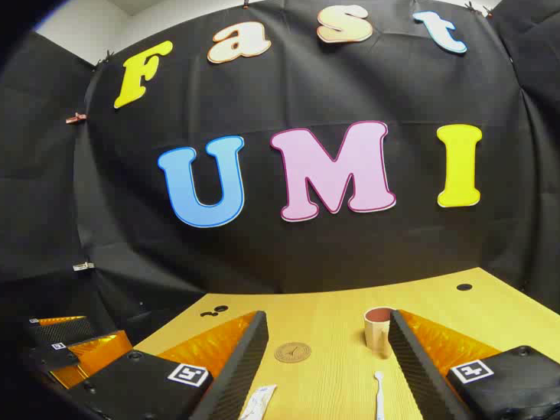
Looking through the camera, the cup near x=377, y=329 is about 425 mm away.
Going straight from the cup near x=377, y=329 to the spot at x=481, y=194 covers 625 mm.
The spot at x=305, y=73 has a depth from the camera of 648 mm.
